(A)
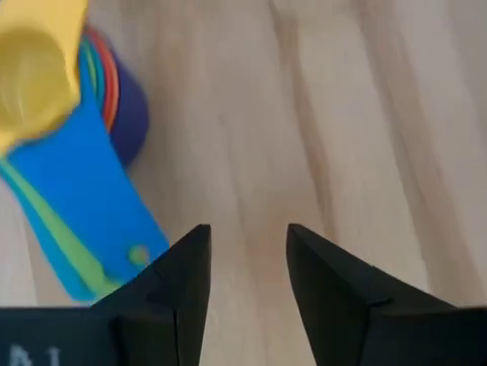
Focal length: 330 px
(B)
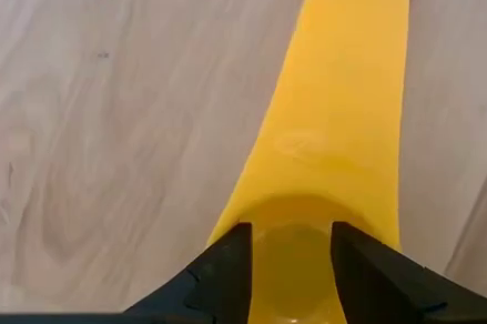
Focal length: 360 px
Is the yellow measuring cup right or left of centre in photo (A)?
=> left
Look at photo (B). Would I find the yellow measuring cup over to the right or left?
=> right
